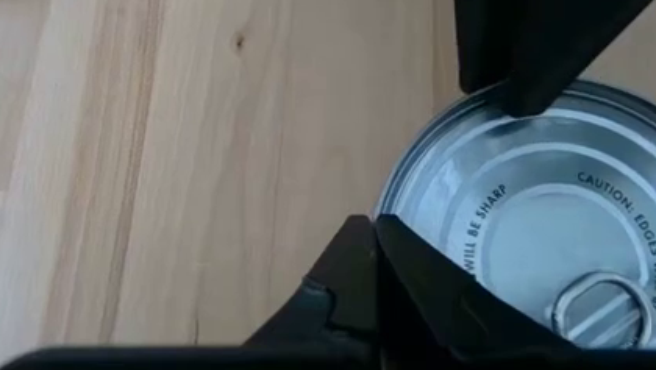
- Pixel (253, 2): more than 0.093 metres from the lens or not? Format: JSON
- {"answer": true}
